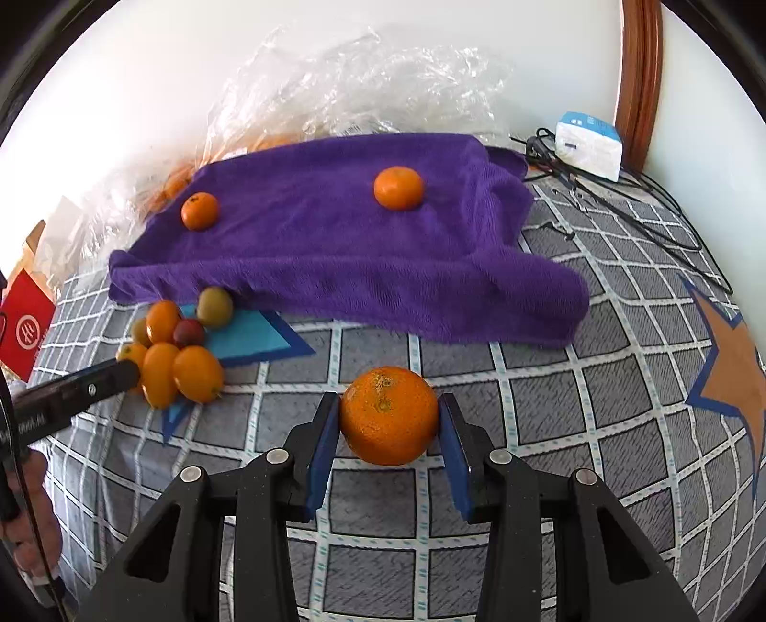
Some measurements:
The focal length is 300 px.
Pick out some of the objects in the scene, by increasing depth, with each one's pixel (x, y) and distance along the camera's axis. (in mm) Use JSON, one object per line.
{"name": "dark red fruit", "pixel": [187, 332], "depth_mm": 157}
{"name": "green olive fruit", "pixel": [215, 306], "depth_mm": 164}
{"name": "purple towel", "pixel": [301, 227], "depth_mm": 223}
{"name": "black cable", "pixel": [539, 155], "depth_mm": 274}
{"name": "clear plastic bag", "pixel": [373, 83], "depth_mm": 281}

